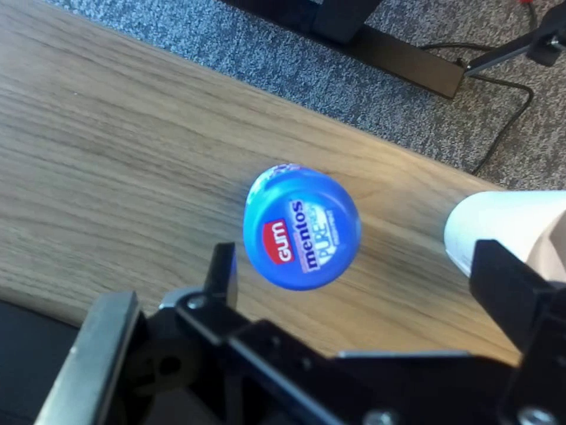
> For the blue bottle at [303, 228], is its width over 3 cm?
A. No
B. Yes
B.
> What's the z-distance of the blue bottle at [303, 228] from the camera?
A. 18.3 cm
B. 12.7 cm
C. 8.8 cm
A.
